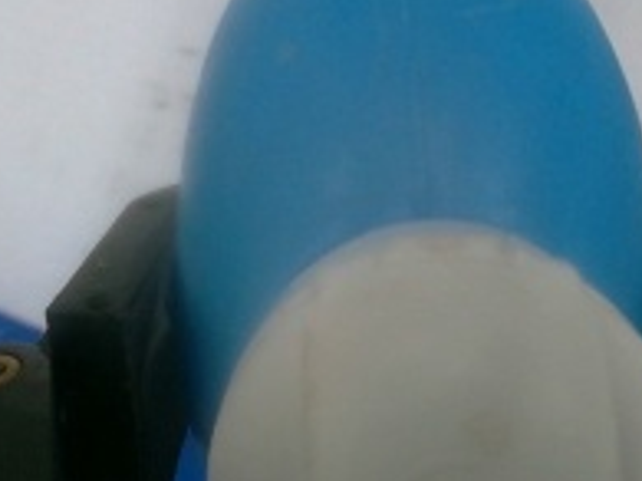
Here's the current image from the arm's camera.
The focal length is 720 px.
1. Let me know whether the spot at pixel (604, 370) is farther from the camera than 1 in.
Yes.
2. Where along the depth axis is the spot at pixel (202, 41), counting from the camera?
Approximately 37 cm.
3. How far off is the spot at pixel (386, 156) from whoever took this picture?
Approximately 7 cm.
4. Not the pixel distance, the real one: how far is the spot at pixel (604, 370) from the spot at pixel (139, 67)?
Approximately 36 cm.
